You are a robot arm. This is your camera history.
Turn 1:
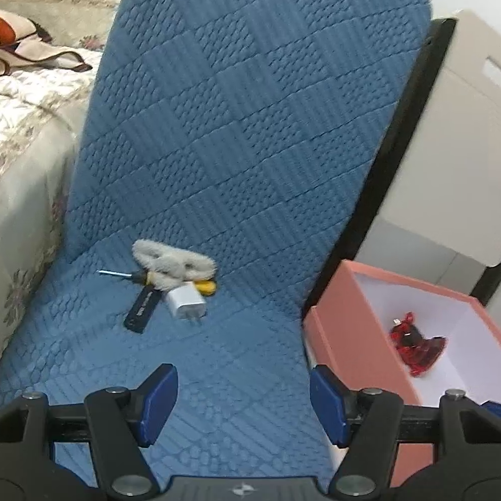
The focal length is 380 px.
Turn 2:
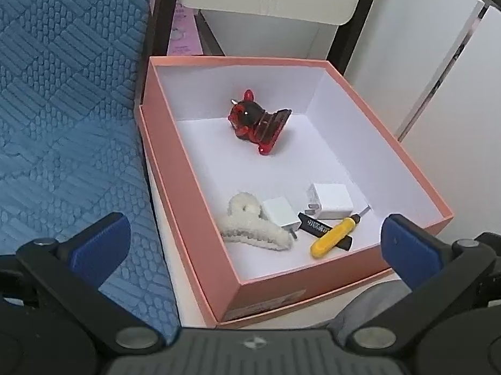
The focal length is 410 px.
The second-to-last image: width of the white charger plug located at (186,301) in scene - 0.046 metres
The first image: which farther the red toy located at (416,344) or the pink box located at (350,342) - the red toy
